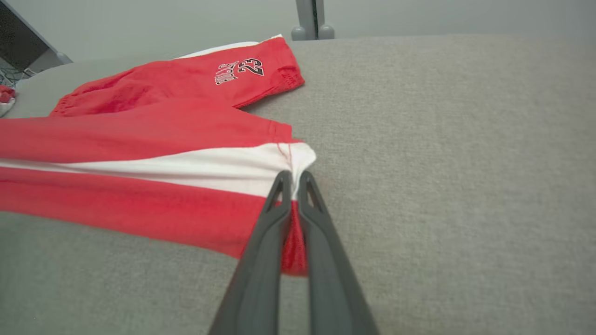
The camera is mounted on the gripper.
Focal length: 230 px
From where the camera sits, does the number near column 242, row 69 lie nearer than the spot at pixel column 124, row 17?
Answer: yep
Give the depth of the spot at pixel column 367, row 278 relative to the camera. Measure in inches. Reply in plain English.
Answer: Depth: 5.5 inches.
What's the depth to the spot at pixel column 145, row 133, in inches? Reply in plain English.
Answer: 7.2 inches or so.
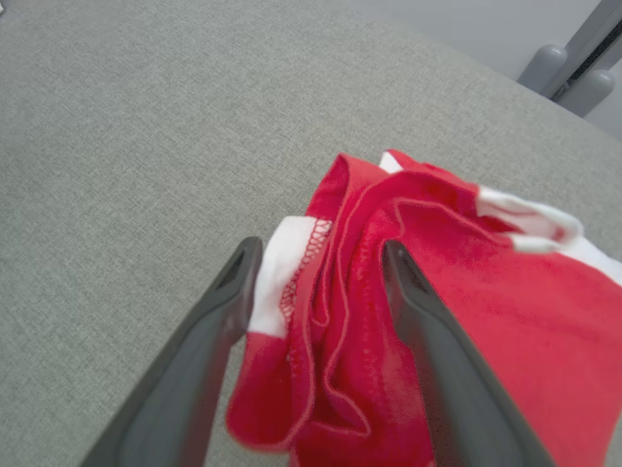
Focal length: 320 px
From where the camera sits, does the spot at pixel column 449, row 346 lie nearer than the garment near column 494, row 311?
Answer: yep
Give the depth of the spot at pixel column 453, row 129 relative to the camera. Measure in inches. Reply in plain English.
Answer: Depth: 8.0 inches.
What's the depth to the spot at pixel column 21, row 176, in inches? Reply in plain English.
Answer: 7.5 inches or so.
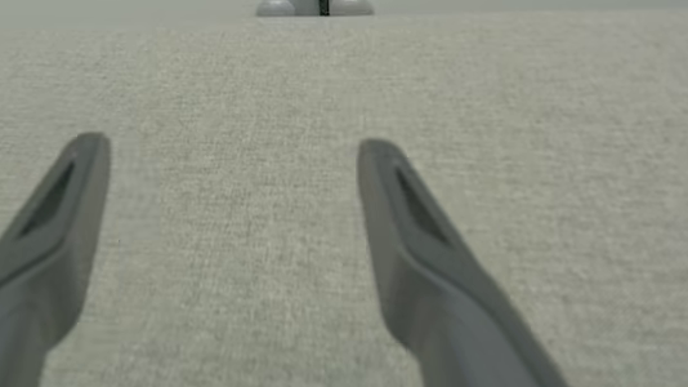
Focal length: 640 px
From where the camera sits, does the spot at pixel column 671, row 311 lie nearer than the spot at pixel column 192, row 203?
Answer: yep
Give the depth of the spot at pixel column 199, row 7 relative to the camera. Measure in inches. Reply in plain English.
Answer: Depth: 23.1 inches.
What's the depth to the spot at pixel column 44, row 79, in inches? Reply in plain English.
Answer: 9.9 inches or so.
